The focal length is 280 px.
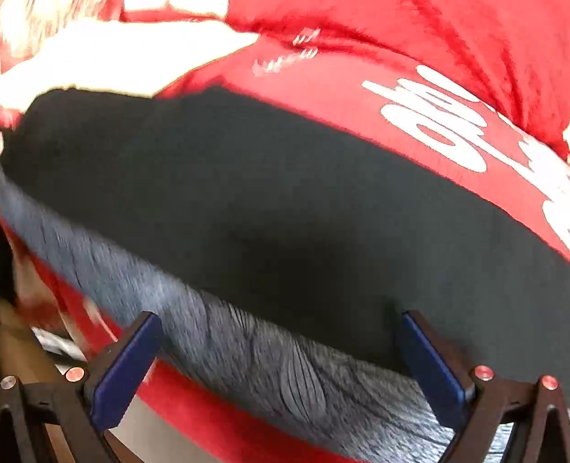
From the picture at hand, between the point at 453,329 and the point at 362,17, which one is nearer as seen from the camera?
the point at 453,329

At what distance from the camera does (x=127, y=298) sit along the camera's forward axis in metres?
0.13

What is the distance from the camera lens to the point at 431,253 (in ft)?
0.44

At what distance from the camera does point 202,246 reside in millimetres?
143

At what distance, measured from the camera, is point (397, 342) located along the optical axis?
0.353ft

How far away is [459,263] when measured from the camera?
0.13 m

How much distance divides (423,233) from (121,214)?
7.01 inches

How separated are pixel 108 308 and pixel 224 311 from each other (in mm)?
73

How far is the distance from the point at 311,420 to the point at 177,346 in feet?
0.24

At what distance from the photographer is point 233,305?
0.415ft

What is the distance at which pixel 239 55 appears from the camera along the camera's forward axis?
1.232 ft

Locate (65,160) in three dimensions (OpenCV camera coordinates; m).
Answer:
(-0.190, -0.063, 0.183)

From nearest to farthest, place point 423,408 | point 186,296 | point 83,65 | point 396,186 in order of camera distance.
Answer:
1. point 423,408
2. point 186,296
3. point 396,186
4. point 83,65

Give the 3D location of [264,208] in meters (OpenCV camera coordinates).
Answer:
(-0.012, -0.013, 0.154)

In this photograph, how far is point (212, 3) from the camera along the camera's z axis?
0.41 m

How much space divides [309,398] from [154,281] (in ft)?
0.31

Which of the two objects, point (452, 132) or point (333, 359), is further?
point (452, 132)

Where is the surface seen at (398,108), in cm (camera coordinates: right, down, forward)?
(12.3, -13.2, 26.5)

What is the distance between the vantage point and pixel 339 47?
396mm

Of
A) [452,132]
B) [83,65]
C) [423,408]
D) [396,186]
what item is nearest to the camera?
[423,408]

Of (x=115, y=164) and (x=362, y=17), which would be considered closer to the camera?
(x=115, y=164)

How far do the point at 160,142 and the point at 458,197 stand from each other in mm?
210

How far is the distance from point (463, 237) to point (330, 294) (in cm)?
8.6
